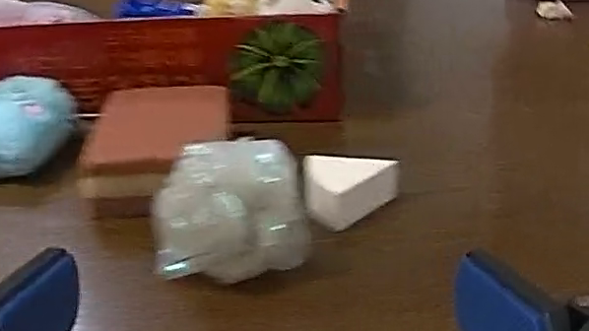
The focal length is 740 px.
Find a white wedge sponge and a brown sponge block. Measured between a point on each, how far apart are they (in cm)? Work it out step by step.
White wedge sponge: at (352, 188), depth ≈ 33.1 cm
Brown sponge block: at (152, 144), depth ≈ 36.3 cm
Offset in the image plane ≈ 9.8 cm
Depth offset = 36.3 - 33.1 = 3.2 cm
Distance = √(offset in the image plane² + depth offset²) = √(9.8² + 3.2²) = 10.3 cm
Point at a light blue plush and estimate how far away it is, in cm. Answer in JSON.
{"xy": [2, 129], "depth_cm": 39.3}
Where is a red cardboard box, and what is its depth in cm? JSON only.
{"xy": [110, 58], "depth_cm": 44.8}
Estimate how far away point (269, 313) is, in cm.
27.7
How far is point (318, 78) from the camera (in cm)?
44.2
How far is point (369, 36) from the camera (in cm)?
61.8
